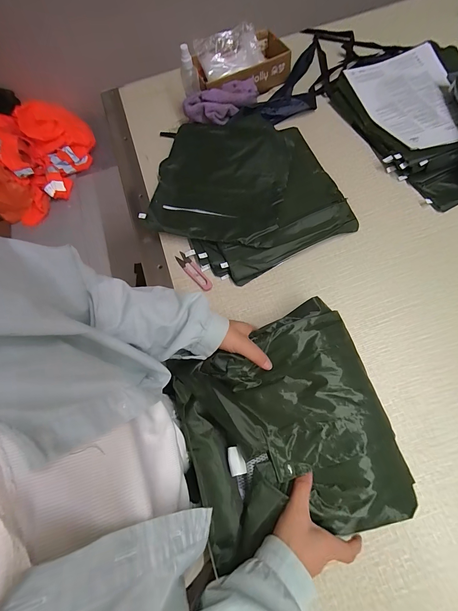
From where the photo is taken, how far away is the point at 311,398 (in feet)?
1.26

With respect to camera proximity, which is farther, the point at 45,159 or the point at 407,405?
the point at 45,159

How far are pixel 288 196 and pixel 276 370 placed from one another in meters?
0.35

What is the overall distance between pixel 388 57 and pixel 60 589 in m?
1.07

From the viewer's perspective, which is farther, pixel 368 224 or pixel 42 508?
pixel 368 224

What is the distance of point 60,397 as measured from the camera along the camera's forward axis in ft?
0.63

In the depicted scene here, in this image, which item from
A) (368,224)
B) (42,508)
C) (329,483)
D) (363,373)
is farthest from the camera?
(368,224)

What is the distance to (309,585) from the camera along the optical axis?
0.974ft

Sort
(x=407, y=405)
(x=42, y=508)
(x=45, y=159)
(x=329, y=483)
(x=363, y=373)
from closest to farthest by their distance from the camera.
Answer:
(x=42, y=508)
(x=329, y=483)
(x=363, y=373)
(x=407, y=405)
(x=45, y=159)

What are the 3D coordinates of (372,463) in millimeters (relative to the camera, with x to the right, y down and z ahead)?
(179, 195, 356)

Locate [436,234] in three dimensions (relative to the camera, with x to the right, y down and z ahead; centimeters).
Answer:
(40.0, -13.7, 51.8)

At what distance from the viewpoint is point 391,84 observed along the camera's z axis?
647mm

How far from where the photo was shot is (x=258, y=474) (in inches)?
14.10

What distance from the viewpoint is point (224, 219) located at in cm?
55.2

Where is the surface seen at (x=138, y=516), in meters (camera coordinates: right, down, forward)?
(-0.059, 0.139, 0.201)

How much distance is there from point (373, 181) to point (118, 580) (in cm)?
69.6

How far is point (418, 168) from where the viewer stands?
21.41 inches

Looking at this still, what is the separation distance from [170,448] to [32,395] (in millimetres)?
172

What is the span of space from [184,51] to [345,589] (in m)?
0.95

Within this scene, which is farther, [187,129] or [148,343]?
[187,129]

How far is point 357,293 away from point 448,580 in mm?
401

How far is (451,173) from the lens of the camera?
0.55 metres

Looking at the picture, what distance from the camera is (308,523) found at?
326 mm
